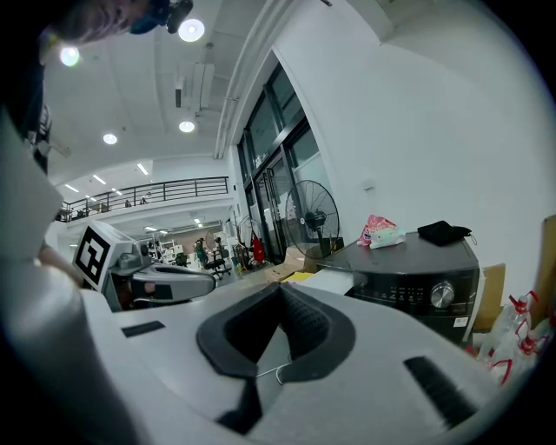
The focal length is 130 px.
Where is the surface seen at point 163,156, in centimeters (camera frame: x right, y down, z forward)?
(-472.7, -250.6, 399.3)

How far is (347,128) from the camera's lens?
101.7cm

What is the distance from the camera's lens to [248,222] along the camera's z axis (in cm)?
363.7

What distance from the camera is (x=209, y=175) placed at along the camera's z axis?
16.209 ft

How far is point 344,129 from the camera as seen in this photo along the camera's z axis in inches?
41.44

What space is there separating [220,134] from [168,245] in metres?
4.94

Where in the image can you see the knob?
[443,295]

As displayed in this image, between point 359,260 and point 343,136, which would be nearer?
point 359,260

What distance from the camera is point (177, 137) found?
3.70m

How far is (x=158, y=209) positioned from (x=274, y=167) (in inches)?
176.77

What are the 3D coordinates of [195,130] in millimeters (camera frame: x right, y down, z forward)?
(-3118, -3263, 3838)

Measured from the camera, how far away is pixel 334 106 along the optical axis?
1.06m

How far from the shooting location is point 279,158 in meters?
2.61

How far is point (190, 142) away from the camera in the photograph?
4.23m

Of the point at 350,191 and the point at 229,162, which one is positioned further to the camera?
the point at 229,162

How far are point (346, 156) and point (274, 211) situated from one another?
209.8cm

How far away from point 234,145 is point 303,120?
401.6 centimetres
